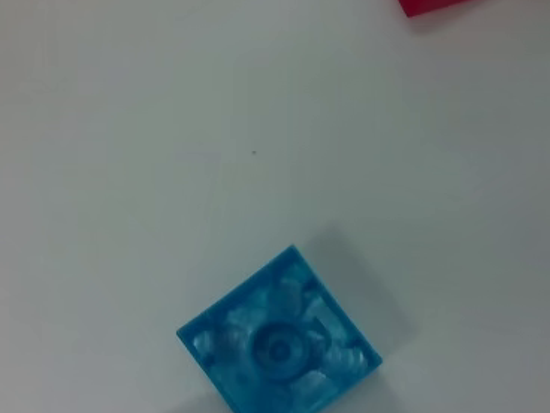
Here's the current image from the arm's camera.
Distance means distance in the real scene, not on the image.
Distance from the spot at <262, 234> to the spot at <331, 108>? A rough figure will do. Answer: It's about 3 cm.
How much distance separates the camera from the spot at <316, 3>? A rough figure will do. Answer: I'd estimate 22 cm.
What's the range from the camera to the spot at <250, 219>? A rough figure will do. Answer: Maybe 20 cm.
Distance, the spot at <316, 3> to the spot at <250, 219>? A rough figure will do. Answer: Straight line: 5 cm.
